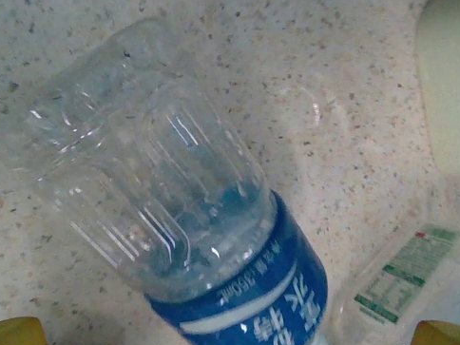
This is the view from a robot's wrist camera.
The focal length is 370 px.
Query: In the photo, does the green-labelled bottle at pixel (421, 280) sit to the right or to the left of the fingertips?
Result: right
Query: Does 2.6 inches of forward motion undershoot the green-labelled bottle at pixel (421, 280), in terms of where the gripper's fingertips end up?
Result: Yes
